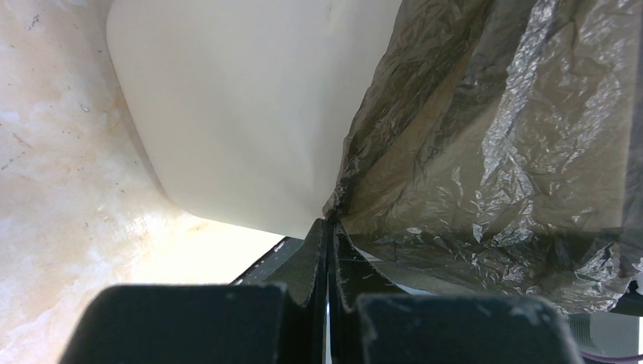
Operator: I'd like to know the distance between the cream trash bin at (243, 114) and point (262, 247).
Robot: 8.2 in
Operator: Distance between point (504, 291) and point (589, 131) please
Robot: 2.6 in
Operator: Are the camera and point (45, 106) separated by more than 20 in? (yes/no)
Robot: No
